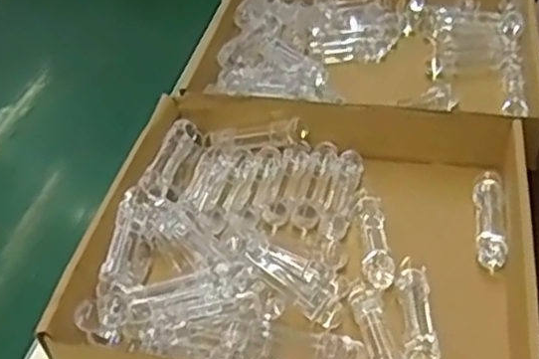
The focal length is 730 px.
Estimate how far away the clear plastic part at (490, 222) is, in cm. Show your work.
Edges: (487, 170), (493, 273)
Physical size ≈ 8.0 cm
Apparent size = √((493 − 487)² + (273 − 170)²) = 103 px
Depth = focal length × physical size ÷ apparent size = 730 × 8.0 ÷ 103 = 56.7 cm
